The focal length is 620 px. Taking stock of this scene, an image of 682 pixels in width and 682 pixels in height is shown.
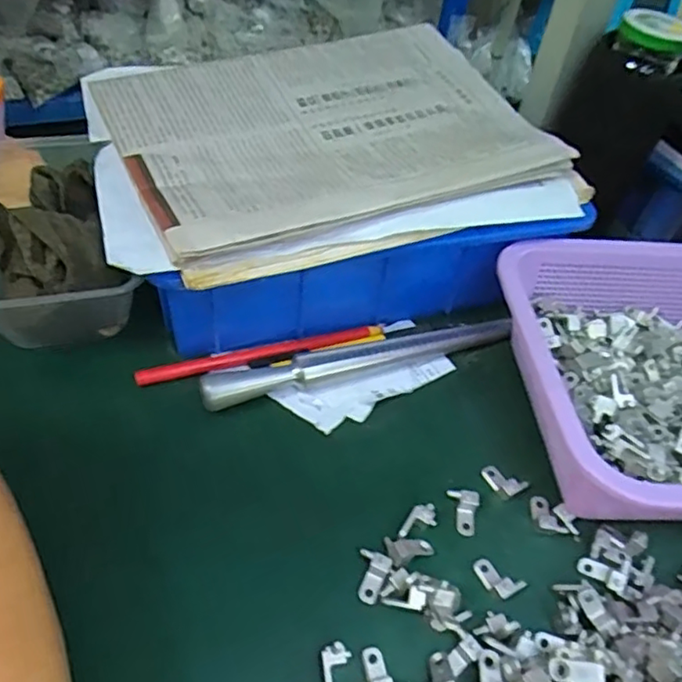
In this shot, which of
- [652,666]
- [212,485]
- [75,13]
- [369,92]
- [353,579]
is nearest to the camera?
[652,666]

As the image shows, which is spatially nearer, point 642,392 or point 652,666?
point 652,666

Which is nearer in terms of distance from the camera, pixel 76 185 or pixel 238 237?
pixel 238 237

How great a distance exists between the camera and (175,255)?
1.055 ft

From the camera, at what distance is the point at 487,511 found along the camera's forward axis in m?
0.358

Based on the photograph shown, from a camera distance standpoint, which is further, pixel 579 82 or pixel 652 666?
pixel 579 82

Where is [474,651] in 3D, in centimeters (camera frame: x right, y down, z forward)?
(6.4, 14.9, 29.9)

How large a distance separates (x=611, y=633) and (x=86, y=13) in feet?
7.815

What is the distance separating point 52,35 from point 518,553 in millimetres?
2489

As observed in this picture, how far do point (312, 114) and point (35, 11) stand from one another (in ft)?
7.085

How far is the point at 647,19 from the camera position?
0.400 metres

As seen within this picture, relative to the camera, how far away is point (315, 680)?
29.1cm

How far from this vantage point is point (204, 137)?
0.398 meters

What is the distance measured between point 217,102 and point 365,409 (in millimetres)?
231

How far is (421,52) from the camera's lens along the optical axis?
0.476 m

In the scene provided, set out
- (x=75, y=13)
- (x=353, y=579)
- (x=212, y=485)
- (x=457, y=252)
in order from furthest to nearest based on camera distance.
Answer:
(x=75, y=13) → (x=457, y=252) → (x=212, y=485) → (x=353, y=579)

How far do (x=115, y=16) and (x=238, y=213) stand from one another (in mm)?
2092

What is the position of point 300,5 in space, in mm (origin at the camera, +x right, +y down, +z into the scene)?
(-116, -956, 1771)

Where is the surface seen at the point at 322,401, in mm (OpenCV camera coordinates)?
(-11, 38, 395)

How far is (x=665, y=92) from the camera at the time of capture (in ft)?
1.392

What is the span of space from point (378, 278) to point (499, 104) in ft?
0.557

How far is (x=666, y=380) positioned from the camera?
0.391m

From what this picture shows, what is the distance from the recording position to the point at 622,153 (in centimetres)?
46.4
